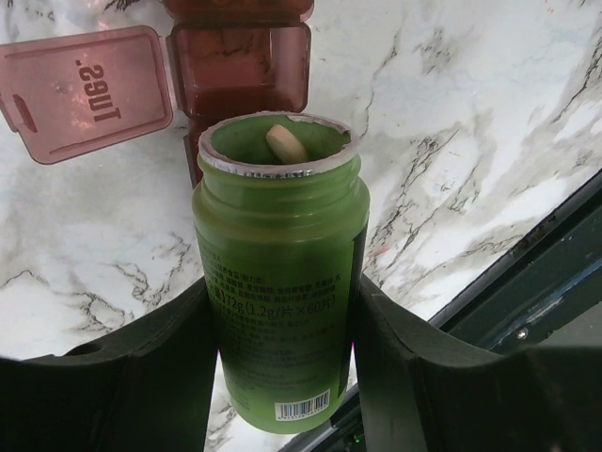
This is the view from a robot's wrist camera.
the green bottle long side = 4 inches
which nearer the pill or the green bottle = the green bottle
